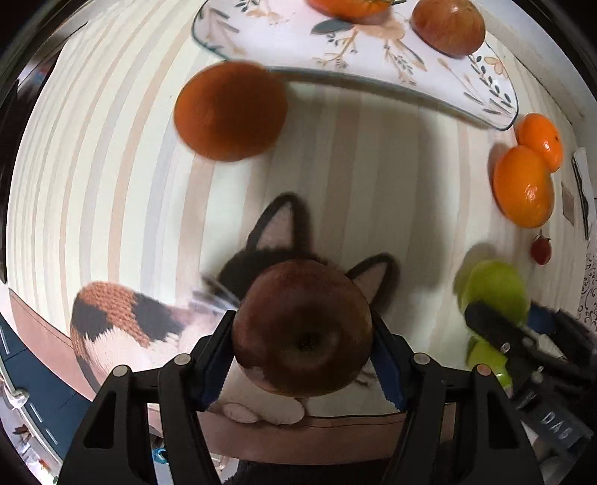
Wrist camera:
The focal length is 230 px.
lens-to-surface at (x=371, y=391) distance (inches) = 5.5
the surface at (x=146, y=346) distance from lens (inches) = 5.1
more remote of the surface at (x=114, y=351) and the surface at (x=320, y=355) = surface at (x=114, y=351)
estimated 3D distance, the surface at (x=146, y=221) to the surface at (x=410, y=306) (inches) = 7.2
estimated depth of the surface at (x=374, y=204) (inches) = 5.1
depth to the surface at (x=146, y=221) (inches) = 4.8
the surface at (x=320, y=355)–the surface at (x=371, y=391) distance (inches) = 4.0
